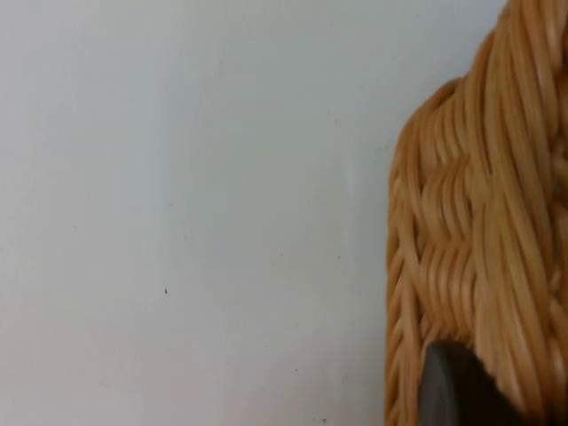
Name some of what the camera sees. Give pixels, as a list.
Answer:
- woven wall (479,222)

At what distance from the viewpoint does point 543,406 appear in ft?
0.329

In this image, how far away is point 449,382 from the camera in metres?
0.098

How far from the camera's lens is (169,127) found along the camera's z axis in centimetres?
15.7

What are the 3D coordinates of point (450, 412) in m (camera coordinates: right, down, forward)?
(0.027, 0.031, 0.091)

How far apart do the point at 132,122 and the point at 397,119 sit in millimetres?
86

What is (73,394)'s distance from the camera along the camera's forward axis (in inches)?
5.80

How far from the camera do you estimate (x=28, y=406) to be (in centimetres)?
14.3

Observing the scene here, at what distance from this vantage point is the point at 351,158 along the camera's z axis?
7.05 inches

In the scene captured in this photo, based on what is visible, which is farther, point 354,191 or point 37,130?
point 354,191

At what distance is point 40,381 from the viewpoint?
144mm

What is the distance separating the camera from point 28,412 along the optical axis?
14.3 centimetres

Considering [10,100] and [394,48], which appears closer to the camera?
[10,100]

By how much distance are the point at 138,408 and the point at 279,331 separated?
46mm

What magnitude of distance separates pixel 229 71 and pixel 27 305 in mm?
86

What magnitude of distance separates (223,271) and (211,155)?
3.5cm

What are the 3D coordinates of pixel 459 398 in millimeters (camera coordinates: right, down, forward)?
(29, 29, 91)
